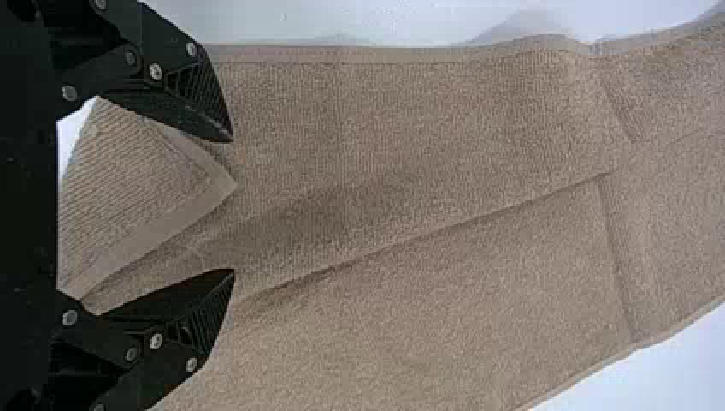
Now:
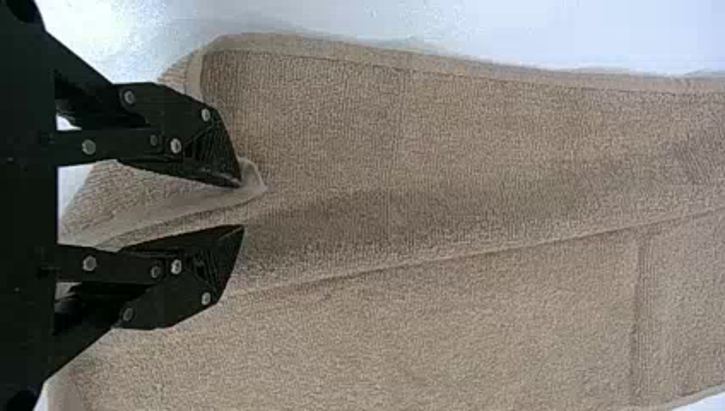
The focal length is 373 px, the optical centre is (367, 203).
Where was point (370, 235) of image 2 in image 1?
[329, 232]
